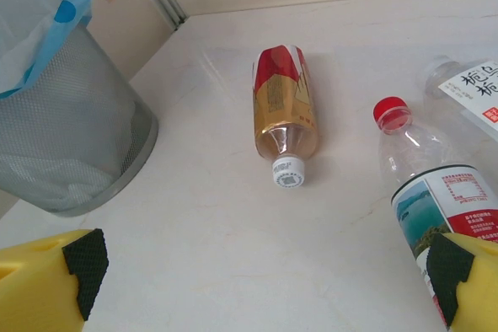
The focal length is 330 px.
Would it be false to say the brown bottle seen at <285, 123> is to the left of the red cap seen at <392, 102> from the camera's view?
No
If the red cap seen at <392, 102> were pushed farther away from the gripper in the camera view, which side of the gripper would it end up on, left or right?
Right
